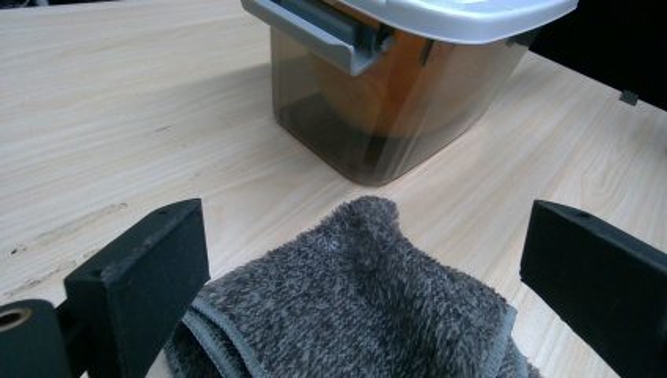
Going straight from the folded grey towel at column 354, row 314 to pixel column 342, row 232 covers six centimetres.
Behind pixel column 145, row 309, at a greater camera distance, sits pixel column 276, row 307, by nine centimetres.
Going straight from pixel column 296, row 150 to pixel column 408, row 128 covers nine centimetres.
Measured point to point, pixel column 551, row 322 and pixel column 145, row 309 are twenty-three centimetres apart.
